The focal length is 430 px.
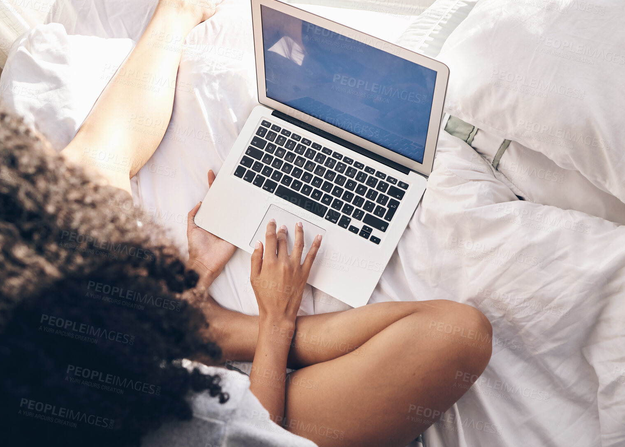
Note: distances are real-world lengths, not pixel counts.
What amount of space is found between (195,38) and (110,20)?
27cm

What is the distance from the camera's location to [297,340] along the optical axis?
0.89m

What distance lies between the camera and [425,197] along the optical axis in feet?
2.93

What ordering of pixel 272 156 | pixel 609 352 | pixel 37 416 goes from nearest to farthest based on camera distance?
pixel 37 416, pixel 609 352, pixel 272 156

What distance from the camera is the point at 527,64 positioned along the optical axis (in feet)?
2.51

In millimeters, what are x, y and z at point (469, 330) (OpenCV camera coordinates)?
(264, 180, 732)

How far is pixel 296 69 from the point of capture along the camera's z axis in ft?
2.80

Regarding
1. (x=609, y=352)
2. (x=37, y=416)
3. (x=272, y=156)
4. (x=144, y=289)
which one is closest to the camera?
(x=37, y=416)

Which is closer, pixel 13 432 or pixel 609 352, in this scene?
pixel 13 432

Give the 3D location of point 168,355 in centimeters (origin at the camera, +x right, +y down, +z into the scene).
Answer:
(-21, 19, 62)

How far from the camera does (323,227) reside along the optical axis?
3.01ft

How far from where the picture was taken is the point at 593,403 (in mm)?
798

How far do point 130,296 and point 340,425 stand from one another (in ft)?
1.35

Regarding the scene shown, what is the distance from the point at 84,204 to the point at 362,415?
0.56 metres

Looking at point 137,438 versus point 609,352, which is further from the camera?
point 609,352

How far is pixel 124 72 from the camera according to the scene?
1000 millimetres

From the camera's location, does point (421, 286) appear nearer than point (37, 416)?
No

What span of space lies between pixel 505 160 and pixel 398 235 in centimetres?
27

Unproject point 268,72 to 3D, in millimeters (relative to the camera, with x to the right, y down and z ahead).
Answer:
(-91, -316, 896)

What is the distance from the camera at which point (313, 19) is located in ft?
2.41

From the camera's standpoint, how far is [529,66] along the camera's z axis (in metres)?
0.76

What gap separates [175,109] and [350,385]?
758mm

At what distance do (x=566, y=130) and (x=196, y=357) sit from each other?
0.72 m
